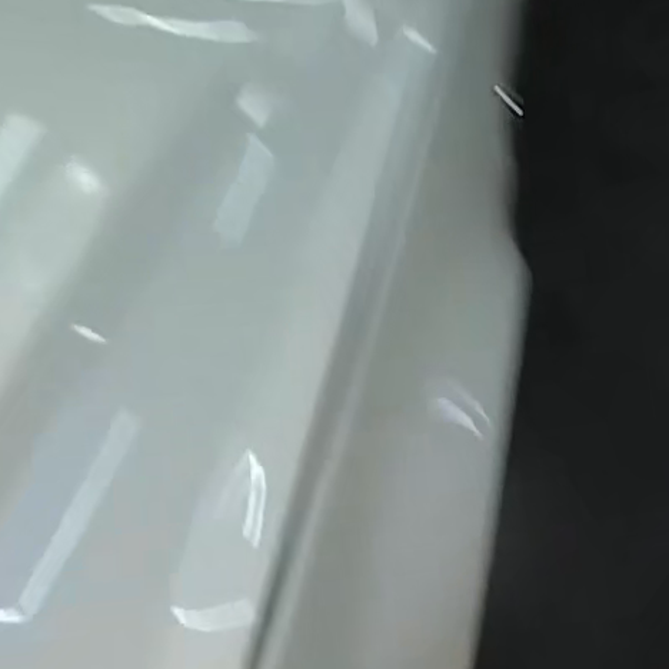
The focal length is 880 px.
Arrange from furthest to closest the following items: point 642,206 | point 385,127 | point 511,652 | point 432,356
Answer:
point 642,206 → point 511,652 → point 385,127 → point 432,356

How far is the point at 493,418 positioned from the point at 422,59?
0.437 meters

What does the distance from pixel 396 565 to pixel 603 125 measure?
1.281 metres

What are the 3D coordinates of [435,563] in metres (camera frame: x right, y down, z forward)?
(0.090, 0.202, 0.771)

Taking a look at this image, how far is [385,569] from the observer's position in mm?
745

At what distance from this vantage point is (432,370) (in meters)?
0.825

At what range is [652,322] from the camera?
1.655 m

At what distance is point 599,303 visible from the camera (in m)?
1.715

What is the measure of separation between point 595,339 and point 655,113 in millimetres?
492

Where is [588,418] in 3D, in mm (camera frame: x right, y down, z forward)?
(480, 158, 1612)

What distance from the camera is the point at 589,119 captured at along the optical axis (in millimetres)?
1750

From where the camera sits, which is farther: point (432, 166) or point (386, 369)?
point (432, 166)

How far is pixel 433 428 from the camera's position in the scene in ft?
2.638

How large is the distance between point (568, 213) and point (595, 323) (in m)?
0.235

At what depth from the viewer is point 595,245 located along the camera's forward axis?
5.688ft

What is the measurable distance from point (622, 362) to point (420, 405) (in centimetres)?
97.1

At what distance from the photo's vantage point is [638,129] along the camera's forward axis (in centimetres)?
174.5

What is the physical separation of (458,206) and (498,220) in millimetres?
111

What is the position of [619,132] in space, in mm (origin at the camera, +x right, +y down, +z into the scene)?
(588, -417, 1747)

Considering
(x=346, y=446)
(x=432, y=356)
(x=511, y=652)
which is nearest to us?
(x=346, y=446)

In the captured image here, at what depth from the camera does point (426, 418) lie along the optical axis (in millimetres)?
803

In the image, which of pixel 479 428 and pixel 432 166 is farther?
pixel 432 166

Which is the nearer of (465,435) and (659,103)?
(465,435)
